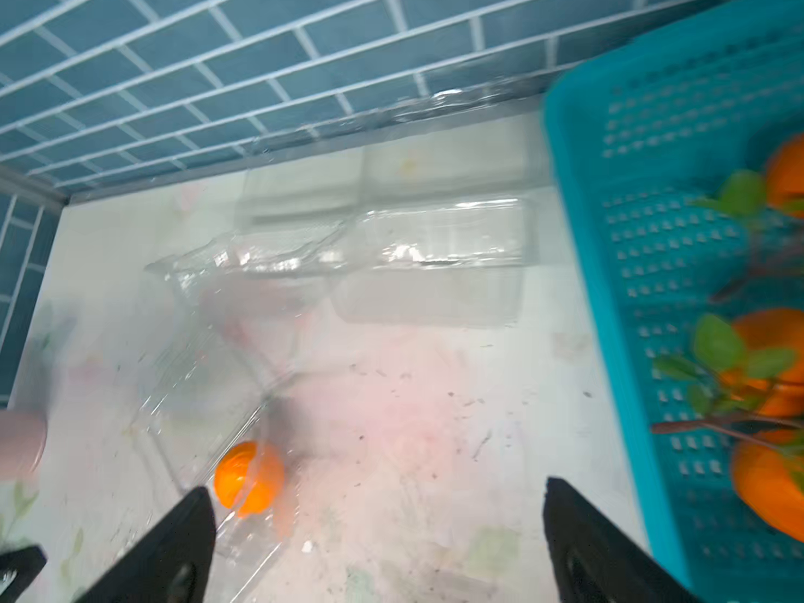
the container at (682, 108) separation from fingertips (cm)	33.5
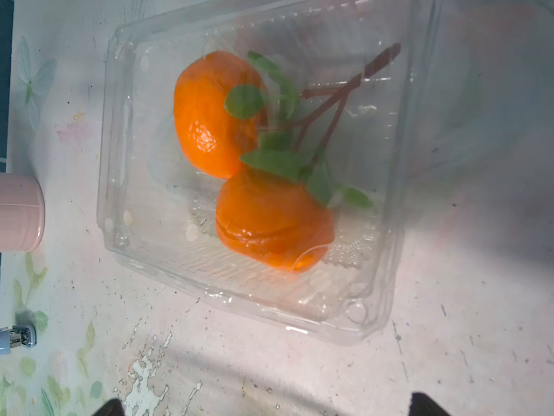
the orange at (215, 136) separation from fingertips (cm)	11.6
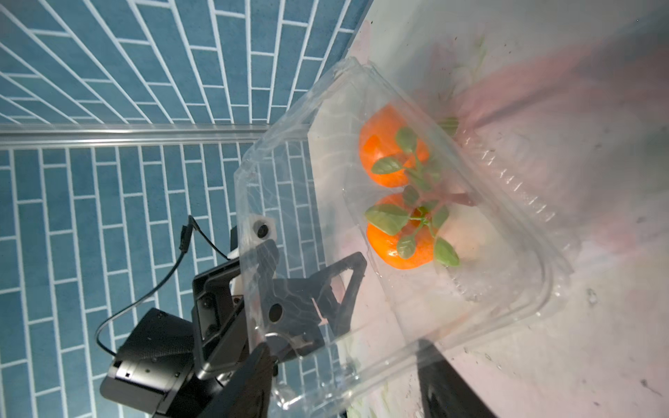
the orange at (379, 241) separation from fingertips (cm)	9.4
